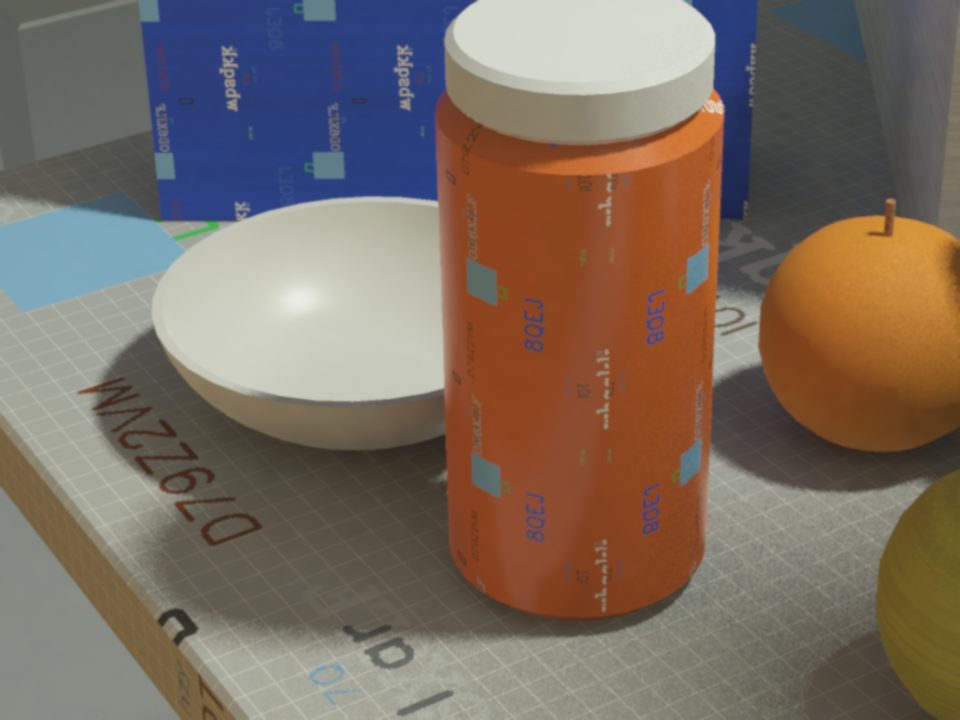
what is distance of the bowl seen at (x=315, y=322) to the camera
In metres, please. Answer: Approximately 0.686 meters
Which is farther out, the jar seen at (x=578, y=298) or the spot at (x=371, y=323)? Answer: The spot at (x=371, y=323)
how far between the jar seen at (x=578, y=298) and the bowl seen at (x=315, y=322)
In metres, please. Answer: Approximately 0.185 meters
Depth reading at the spot at (x=414, y=229)? In metres, please. Answer: Approximately 0.693 meters
